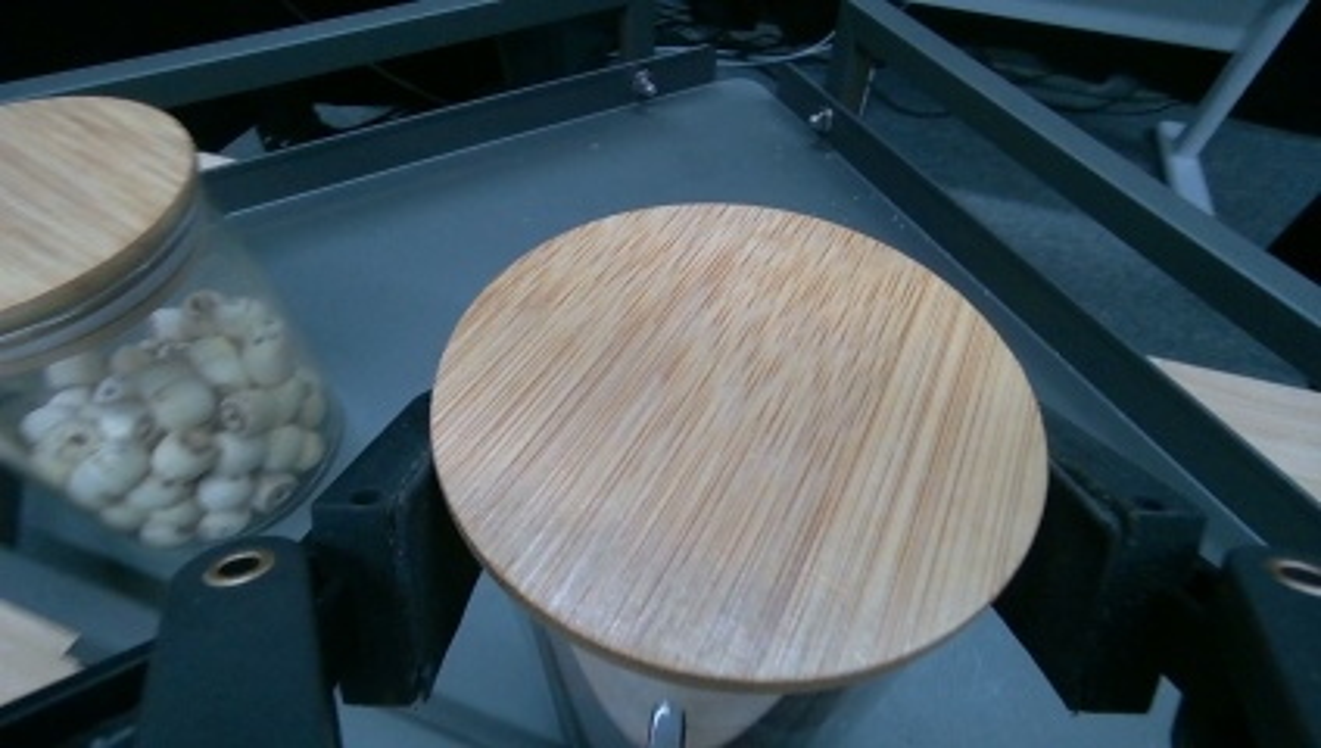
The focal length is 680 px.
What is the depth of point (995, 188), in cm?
145.1
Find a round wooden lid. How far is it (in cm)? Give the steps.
Location: (739, 437)
Edges: (434, 448), (1045, 448)
Apparent size = 1045 - 434 = 611 px
Physical size ≈ 5.5 cm
Depth = focal length × physical size / apparent size = 680 × 5.5 / 611 = 6.1 cm
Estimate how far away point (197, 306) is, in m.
0.13
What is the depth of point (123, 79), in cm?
21.0
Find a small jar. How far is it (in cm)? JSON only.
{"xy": [166, 409], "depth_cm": 13.9}
